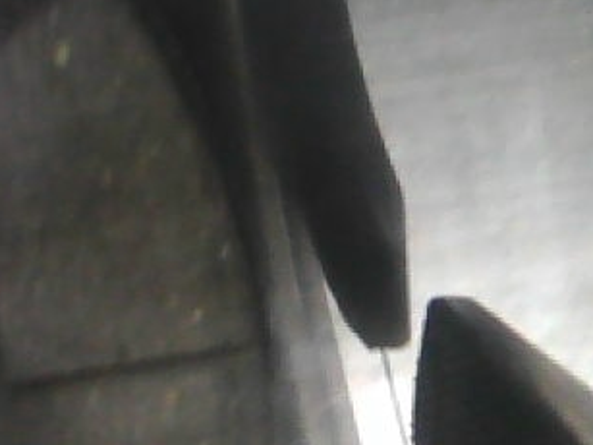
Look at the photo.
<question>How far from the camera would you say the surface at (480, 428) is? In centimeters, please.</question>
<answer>10.5 centimeters</answer>
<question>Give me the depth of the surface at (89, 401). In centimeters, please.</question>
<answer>13.7 centimeters</answer>
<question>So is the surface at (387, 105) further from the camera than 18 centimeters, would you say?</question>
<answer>no</answer>
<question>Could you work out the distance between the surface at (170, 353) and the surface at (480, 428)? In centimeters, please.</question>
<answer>4.9 centimeters</answer>
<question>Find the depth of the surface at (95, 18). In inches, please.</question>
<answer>5.0 inches</answer>
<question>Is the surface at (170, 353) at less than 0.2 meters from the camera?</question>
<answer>yes</answer>
